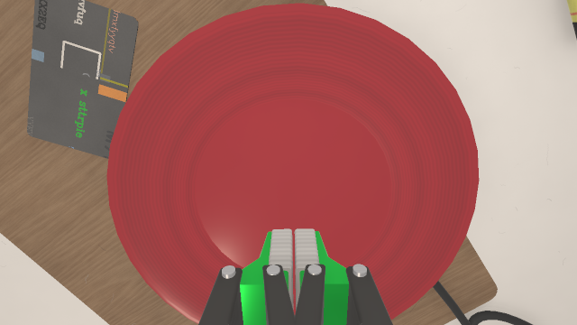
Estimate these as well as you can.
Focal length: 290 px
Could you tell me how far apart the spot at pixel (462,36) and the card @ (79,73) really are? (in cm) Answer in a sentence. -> Taking depth into account, the spot at pixel (462,36) and the card @ (79,73) are 22.1cm apart.
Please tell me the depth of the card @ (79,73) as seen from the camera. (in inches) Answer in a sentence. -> The distance from the camera to the card @ (79,73) is 6.5in.
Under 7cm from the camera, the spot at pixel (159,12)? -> no
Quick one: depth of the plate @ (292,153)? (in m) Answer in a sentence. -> The plate @ (292,153) lies at roughly 0.179m from the camera.
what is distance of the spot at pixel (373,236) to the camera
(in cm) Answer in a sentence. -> The spot at pixel (373,236) lies at roughly 19.8cm from the camera.
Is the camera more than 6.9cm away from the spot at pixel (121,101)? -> yes
